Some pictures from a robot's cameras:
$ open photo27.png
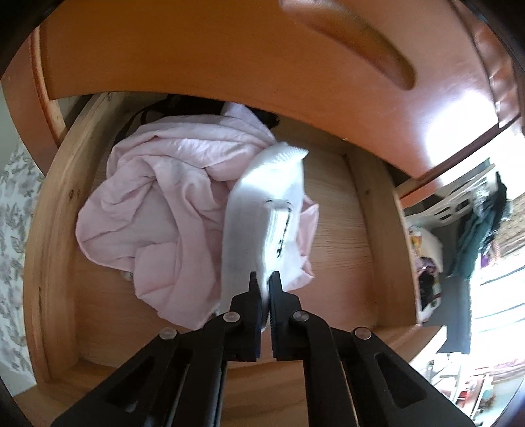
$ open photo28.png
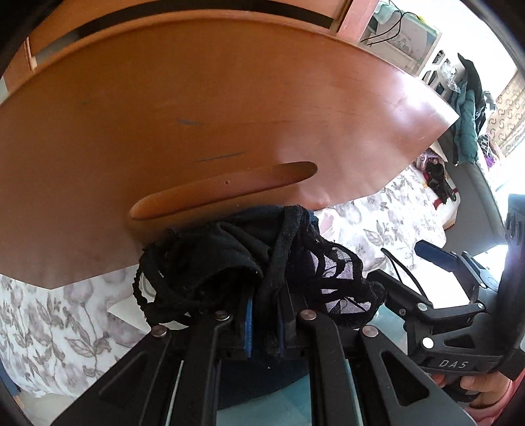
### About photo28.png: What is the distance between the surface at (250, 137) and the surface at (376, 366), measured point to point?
approximately 91 millimetres

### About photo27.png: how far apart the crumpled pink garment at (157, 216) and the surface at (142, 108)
approximately 156 millimetres

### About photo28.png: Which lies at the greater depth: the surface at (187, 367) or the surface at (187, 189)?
the surface at (187, 189)

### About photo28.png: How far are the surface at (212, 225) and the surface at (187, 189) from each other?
approximately 33 millimetres

